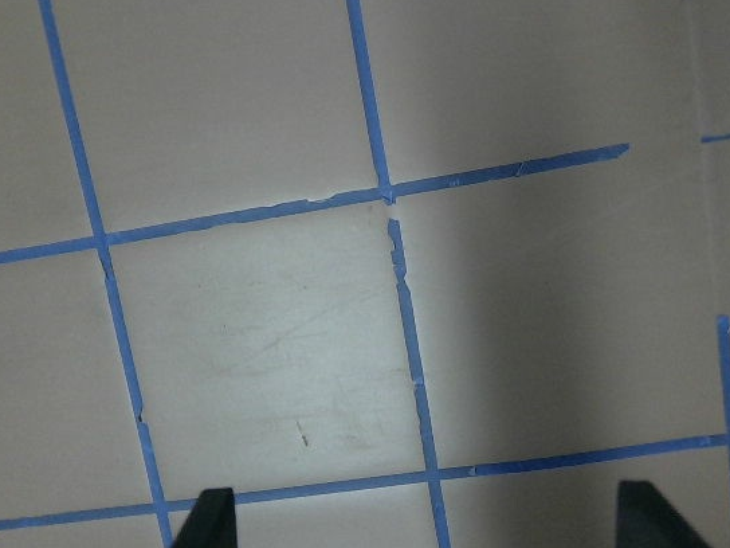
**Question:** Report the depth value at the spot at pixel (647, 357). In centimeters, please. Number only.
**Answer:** 49.0

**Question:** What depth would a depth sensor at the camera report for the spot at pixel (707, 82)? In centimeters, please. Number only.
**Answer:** 45.5

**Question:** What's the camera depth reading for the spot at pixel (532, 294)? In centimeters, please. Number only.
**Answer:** 49.2

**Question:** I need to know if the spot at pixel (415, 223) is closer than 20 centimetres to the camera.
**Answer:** no

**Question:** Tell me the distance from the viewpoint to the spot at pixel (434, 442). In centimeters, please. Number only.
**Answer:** 51.8

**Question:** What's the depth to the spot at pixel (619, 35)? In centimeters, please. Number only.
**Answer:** 45.6

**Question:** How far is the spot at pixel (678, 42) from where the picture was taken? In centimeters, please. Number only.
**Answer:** 45.2

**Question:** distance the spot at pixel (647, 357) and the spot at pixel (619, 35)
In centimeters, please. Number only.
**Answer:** 24.7

